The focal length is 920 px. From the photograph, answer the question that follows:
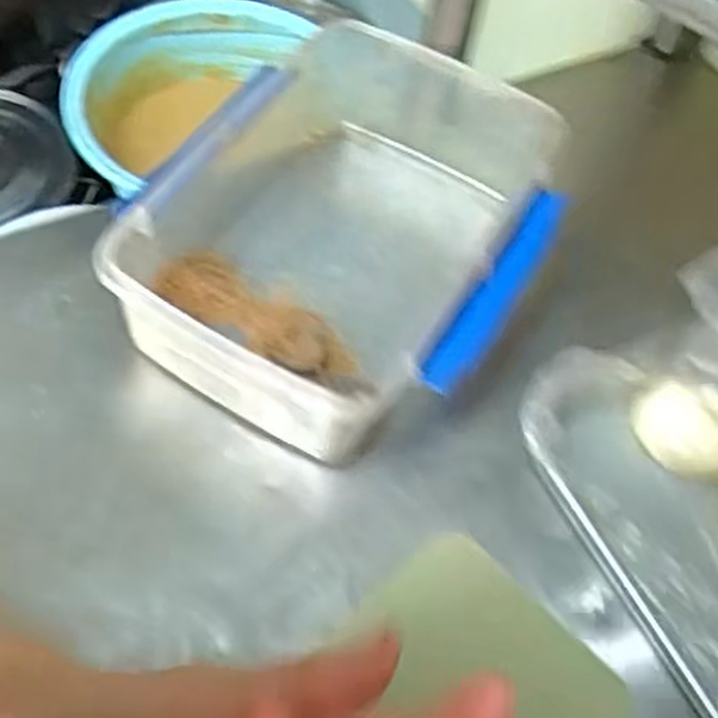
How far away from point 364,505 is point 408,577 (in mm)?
54

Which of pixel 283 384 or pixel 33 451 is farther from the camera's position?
pixel 33 451

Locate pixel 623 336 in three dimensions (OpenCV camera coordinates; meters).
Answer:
(0.187, -0.017, 0.671)

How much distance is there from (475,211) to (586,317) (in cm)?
12.1

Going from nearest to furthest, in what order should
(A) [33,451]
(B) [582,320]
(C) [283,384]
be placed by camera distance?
(C) [283,384] → (A) [33,451] → (B) [582,320]

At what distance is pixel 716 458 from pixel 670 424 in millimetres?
34

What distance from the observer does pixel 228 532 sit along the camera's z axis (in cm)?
56.8

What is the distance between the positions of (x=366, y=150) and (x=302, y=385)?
0.292 metres

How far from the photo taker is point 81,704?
0.892 ft

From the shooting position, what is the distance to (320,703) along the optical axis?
247 millimetres

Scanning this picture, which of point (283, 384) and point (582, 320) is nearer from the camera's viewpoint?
point (283, 384)

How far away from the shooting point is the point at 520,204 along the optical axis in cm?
61.1

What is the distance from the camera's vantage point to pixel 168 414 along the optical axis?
60.8 cm

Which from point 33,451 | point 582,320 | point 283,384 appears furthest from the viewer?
point 582,320

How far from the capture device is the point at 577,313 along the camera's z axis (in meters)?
0.676

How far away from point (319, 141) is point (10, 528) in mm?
393

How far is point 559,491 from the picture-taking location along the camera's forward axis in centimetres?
54.7

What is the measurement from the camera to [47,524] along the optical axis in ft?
1.825

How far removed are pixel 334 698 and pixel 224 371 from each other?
303 mm

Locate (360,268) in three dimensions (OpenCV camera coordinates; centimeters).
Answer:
(-0.1, -6.6, 66.4)

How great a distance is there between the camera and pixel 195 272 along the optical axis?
0.642 m

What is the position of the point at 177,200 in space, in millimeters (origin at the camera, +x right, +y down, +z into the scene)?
(-146, -126, 712)
